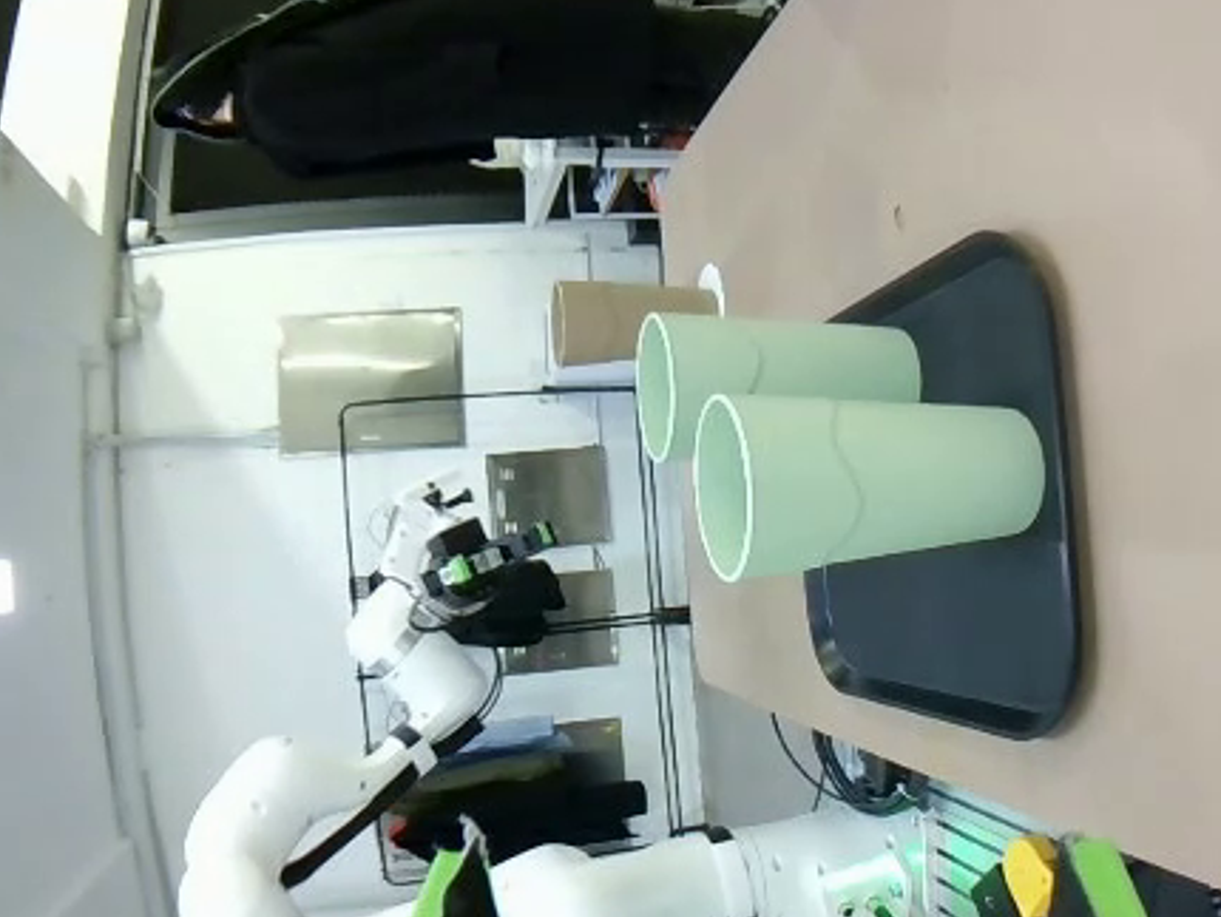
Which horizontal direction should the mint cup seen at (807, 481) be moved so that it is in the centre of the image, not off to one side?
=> left
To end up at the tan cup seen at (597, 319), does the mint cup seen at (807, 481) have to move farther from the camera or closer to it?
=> farther
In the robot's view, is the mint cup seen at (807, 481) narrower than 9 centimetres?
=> Yep.
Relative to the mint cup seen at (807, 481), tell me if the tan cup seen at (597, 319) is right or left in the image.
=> left
